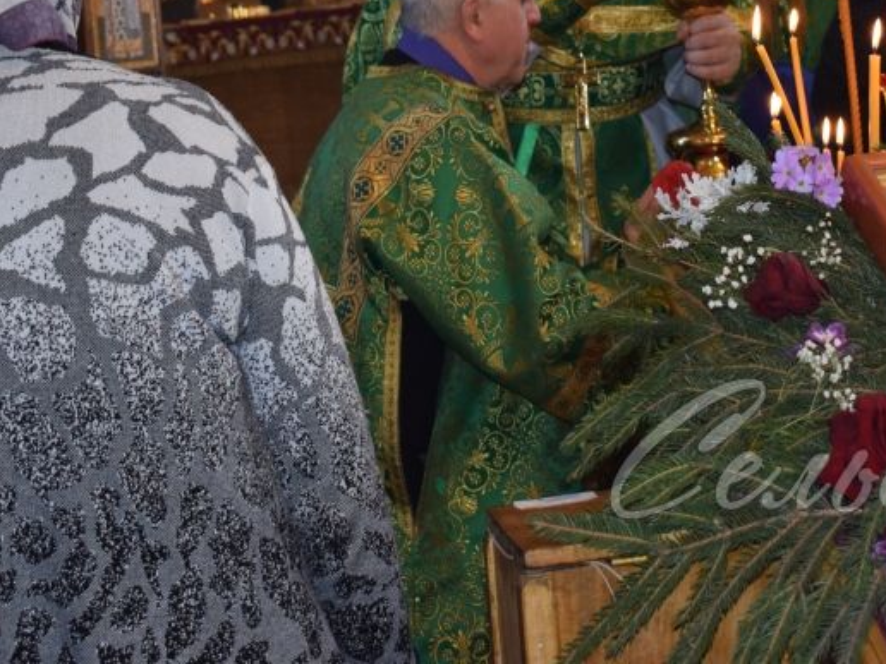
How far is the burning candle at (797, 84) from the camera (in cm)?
221.7
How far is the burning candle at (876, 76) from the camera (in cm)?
222.3
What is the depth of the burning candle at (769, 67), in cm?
221.1
